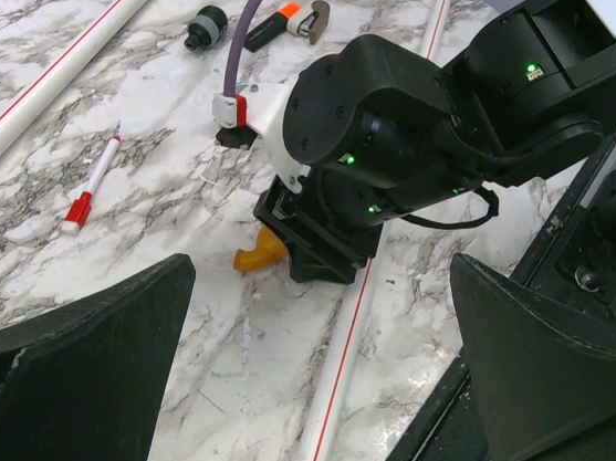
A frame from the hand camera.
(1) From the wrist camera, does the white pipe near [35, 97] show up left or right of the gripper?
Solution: That's left.
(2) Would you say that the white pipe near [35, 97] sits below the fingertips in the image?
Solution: No.
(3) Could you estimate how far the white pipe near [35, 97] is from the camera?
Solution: Roughly 43.2 centimetres.
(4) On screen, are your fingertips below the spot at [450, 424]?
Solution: No.
